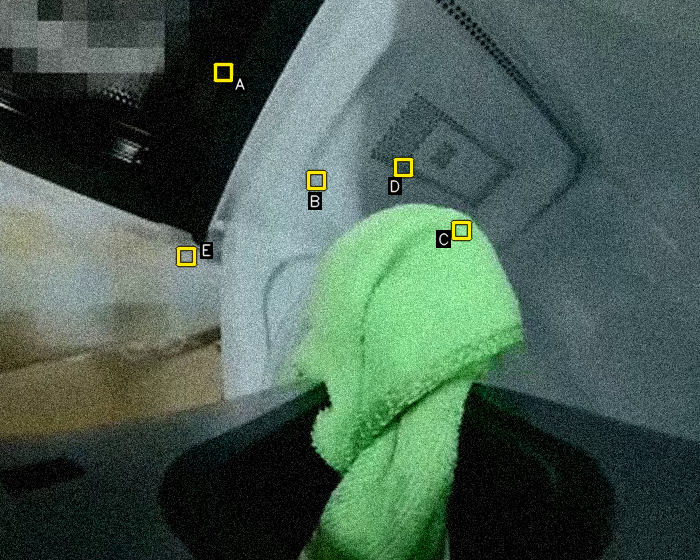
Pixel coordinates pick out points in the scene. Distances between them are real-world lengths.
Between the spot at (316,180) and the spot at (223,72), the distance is 3.4 in.
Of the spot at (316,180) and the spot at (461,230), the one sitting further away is the spot at (316,180).
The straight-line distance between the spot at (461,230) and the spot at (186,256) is 7.7 in.
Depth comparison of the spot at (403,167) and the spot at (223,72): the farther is the spot at (403,167).
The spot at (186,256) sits 8.5 in from the camera.
